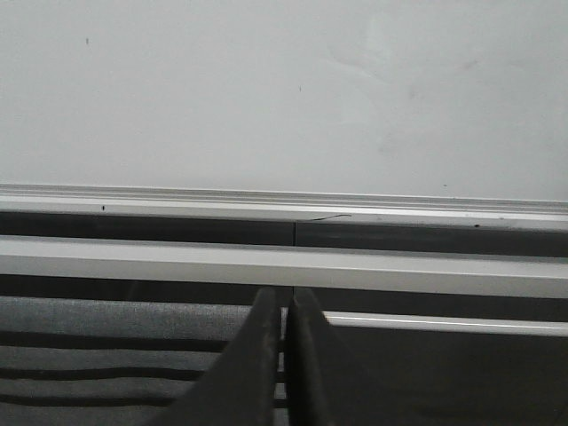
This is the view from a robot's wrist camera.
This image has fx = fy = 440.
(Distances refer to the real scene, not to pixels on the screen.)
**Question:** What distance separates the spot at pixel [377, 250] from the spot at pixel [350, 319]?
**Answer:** roughly 0.065 meters

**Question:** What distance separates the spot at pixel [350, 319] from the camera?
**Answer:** roughly 0.321 meters

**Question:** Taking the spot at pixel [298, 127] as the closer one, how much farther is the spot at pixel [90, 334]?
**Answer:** roughly 0.106 meters

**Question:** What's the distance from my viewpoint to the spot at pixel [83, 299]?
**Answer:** roughly 0.325 meters

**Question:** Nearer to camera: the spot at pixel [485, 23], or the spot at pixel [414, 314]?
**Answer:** the spot at pixel [485, 23]

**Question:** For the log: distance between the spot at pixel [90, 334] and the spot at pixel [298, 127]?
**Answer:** roughly 0.235 meters

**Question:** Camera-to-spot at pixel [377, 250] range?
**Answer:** roughly 0.287 meters

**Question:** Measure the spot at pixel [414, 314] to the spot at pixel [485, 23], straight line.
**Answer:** roughly 0.205 meters

